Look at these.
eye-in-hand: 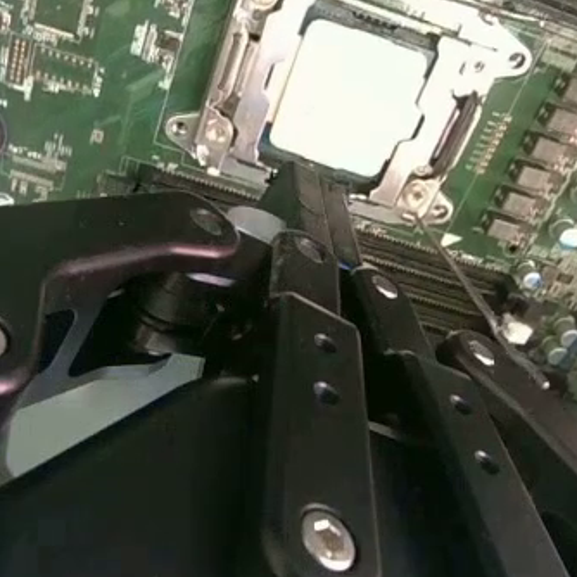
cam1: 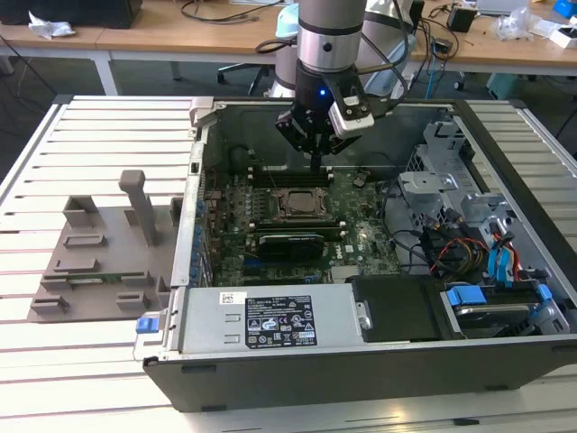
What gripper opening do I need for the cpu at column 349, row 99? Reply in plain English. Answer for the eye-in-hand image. My estimate is 4.4 cm.
